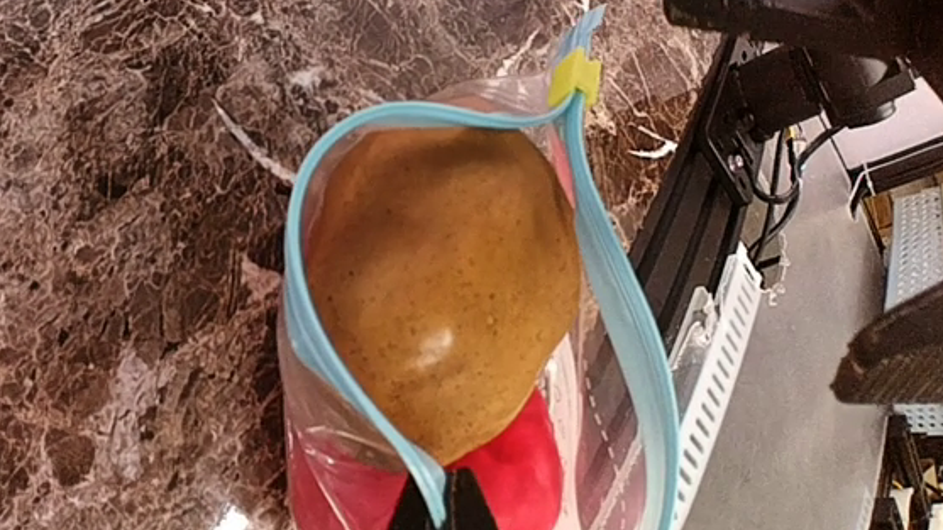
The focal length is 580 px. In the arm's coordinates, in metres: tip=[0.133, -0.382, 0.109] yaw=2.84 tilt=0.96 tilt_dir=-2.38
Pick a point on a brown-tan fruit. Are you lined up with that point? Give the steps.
Brown-tan fruit: at (446, 266)
Going straight down, the gripper lands at: (267, 447)
Gap right in the image ~ -0.007 m (measured parallel to the ground, though from here the point appears right of the landing spot)
Gap up in the image ~ 0.038 m
Image right, in the arm's axes = (cos(yaw), sin(yaw)) = (cos(2.84), sin(2.84)) = (-0.955, 0.297)
Image up, in the arm's axes = (-sin(yaw), cos(yaw)) = (-0.297, -0.955)
Move = gap right * image right + gap up * image up = -0.007 * (-0.955, 0.297) + 0.038 * (-0.297, -0.955) = (-0.005, -0.038) m
Goal = tip + move = (0.133, -0.382) + (-0.005, -0.038) = (0.128, -0.420) m
Distance to move = sqrt((-0.005)**2 + (-0.038)**2) = 0.038 m
Lined up (within 0.02 m)? 0.038 >= 0.02, so no
